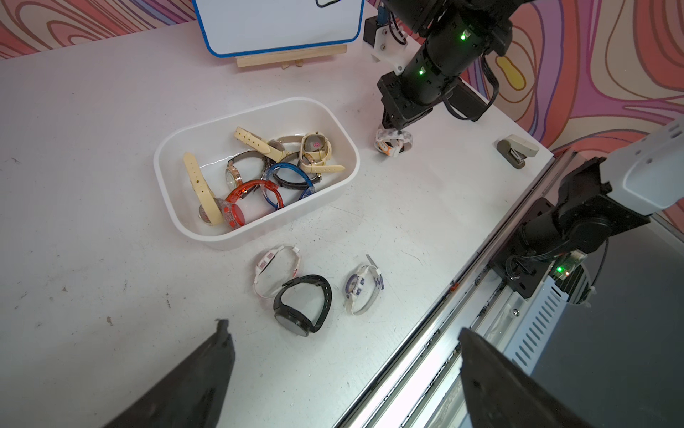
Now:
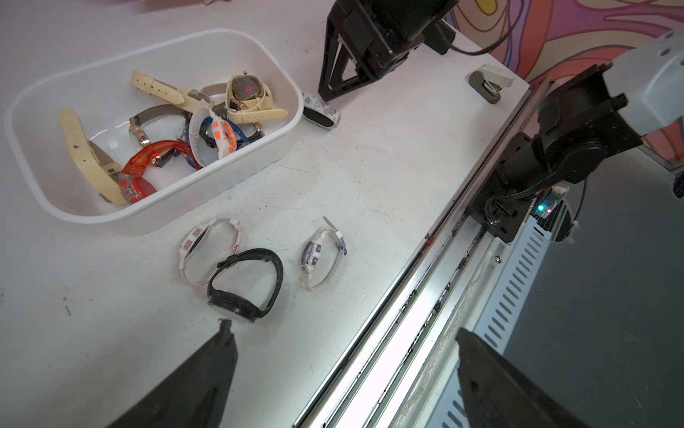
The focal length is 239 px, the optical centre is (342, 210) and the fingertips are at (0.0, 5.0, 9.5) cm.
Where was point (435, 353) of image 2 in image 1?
[454, 389]
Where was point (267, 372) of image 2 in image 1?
[312, 380]
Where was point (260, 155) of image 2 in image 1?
[321, 199]
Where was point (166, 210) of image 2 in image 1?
[249, 235]
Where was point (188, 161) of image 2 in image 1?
[263, 194]
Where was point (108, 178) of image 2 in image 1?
[215, 205]
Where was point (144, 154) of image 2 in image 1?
[238, 189]
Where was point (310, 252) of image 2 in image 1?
[355, 283]
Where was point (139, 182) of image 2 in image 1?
[234, 208]
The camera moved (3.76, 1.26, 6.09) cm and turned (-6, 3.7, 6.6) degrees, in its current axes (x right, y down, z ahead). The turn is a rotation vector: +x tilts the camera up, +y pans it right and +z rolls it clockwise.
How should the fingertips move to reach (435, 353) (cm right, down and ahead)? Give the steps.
Match in image 1: (454, 389)
Lens distortion: small, but non-square pixels can throw off triangulation
Estimated depth ≈ 25.6 cm
Right of the camera ≈ 9.9 cm
Down from the camera ≈ 14.4 cm
From the fingertips = (right, down, depth) - fingertips = (9.9, 14.4, 25.6) - (0.0, 5.0, 9.5) = (9.9, 9.4, 16.1) cm
Would closing now pinch that exact spot? no
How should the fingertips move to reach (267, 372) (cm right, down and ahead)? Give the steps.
Match in image 1: (312, 380)
Lens distortion: small
Corrected for the turn = (312, 380) rotated by (6, -3.7, -6.6) degrees = (316, 349)
Disparity in x = 316 - 267 = 49 px
Pixels from centre = 316 - 342 = -26 px
Depth = (focal length * move right - pixels from centre * move ahead) / disparity = (239 * 3.76 - (-26) * 6.09) / 49 = (898.64 - (-158.34)) / 49 = 1056.98 / 49 = 21.6 cm
Right of the camera ≈ -6.8 cm
Down from the camera ≈ 13.7 cm
From the fingertips = (right, down, depth) - fingertips = (-6.8, 13.7, 21.6) - (0.0, 5.0, 9.5) = (-6.8, 8.7, 12.1) cm
Would closing now pinch that exact spot? no
